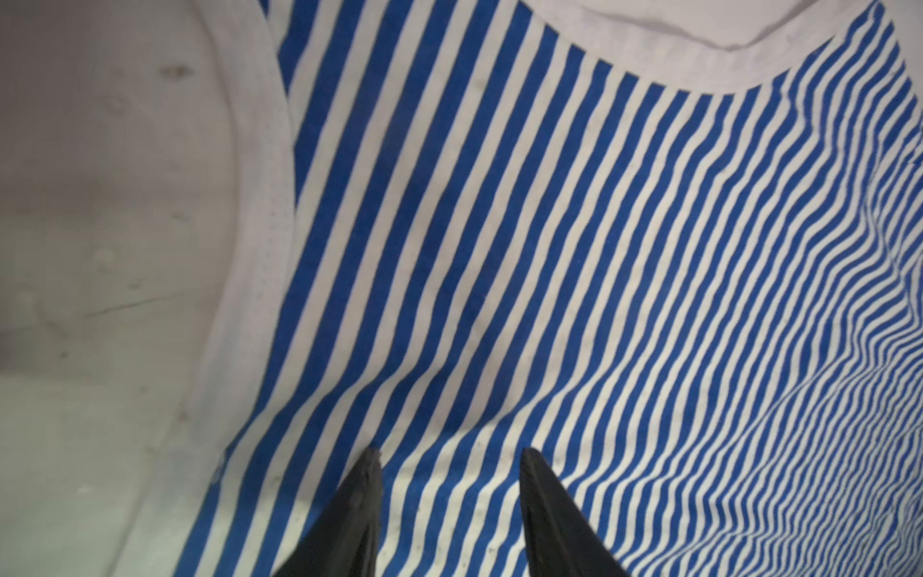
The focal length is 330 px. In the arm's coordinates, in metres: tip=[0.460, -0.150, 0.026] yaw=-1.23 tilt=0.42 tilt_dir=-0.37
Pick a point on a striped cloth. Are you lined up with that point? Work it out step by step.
Striped cloth: pixel (607, 269)
Where the gripper would land: (442, 449)
Offset right in the picture ≈ 0.058 m
Offset up in the picture ≈ 0.053 m
Picture right, in the arm's axes = (cos(yaw), sin(yaw)) = (cos(-1.23), sin(-1.23)) = (0.334, -0.942)
Picture up, in the arm's axes = (-sin(yaw), cos(yaw)) = (0.942, 0.334)
Move = offset right · picture right + offset up · picture up = 0.058 · (0.334, -0.942) + 0.053 · (0.942, 0.334) = (0.069, -0.037) m
Target = tip + move = (0.460, -0.150) + (0.069, -0.037) = (0.529, -0.187) m
Distance to move = √(0.069² + (-0.037)²) = 0.078 m
Lined up (within 0.02 m)? 0.078 ≥ 0.02, so no
